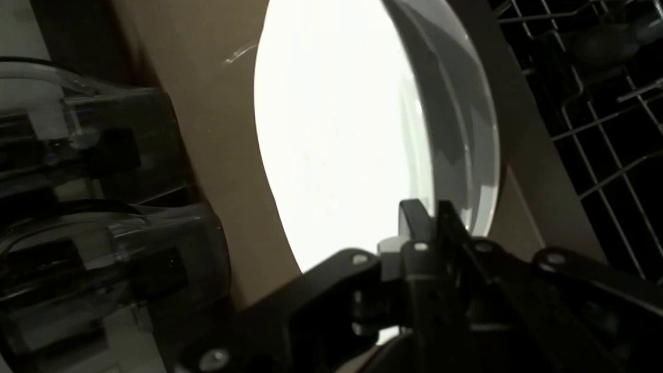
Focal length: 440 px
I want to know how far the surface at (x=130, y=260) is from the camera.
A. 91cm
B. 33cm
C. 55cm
C
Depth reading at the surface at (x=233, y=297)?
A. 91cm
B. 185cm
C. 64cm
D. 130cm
C
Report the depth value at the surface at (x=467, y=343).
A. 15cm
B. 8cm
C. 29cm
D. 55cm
B
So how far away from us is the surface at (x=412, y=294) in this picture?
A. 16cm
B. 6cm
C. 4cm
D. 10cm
D
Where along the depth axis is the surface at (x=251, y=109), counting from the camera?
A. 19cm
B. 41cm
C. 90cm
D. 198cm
B
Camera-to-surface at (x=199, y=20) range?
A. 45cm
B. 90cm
A
